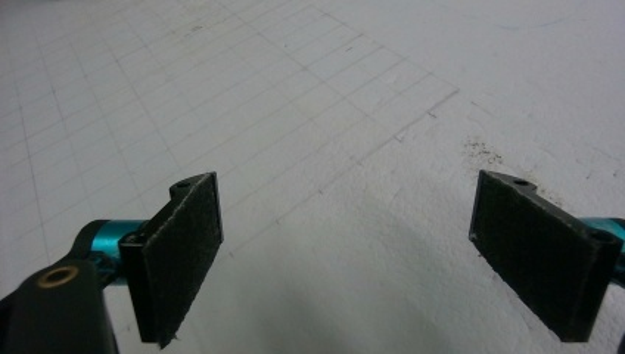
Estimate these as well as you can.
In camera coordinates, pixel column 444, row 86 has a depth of 175 millimeters.
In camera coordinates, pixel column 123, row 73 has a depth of 230 millimeters.
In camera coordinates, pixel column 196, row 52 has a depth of 231 millimeters.
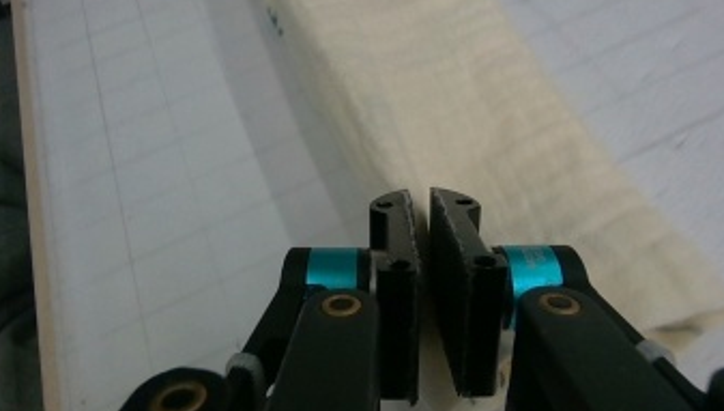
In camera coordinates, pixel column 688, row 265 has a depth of 109 millimeters.
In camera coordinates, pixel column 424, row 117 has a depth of 137 millimeters.
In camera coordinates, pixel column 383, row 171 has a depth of 125 millimeters.
